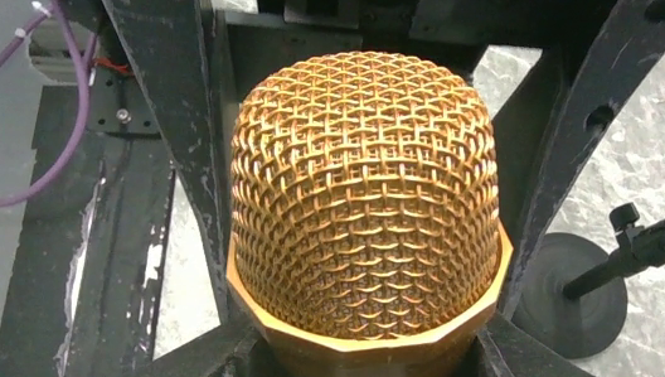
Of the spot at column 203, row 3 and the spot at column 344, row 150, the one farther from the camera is the spot at column 203, row 3.
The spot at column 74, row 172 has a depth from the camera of 20.3 in.
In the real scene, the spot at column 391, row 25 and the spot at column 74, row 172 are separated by 17.0 in, point to point.
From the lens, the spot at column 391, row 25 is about 6.4 in away.
